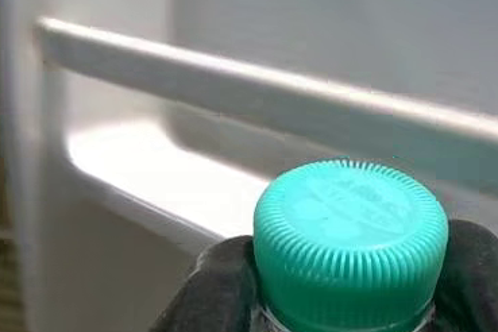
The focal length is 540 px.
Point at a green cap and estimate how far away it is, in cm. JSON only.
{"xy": [350, 242], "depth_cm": 7.4}
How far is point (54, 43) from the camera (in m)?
0.18
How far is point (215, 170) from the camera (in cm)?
20.2
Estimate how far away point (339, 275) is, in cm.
7.2
